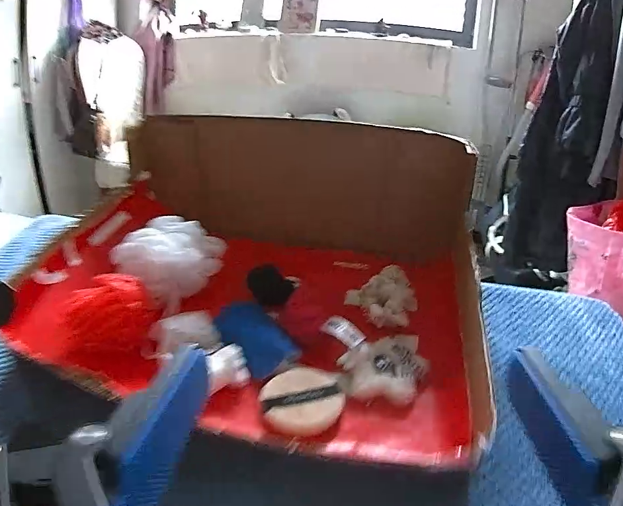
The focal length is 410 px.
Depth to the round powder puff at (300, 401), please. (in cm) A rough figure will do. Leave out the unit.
26
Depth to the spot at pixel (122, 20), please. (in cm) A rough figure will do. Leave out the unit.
181
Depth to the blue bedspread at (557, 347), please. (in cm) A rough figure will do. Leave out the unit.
31
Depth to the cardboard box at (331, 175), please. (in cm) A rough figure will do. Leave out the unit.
40
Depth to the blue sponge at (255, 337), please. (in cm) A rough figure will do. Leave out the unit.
30
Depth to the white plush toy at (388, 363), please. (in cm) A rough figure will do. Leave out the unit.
28
